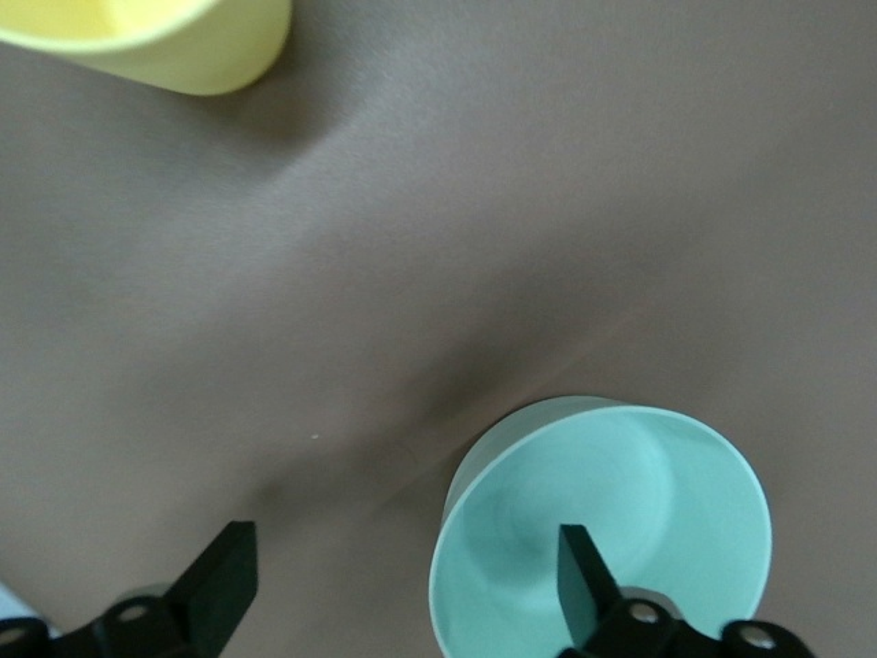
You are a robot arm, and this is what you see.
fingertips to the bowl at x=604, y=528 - 9 cm.
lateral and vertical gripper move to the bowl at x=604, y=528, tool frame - 8 cm right, then 2 cm down.
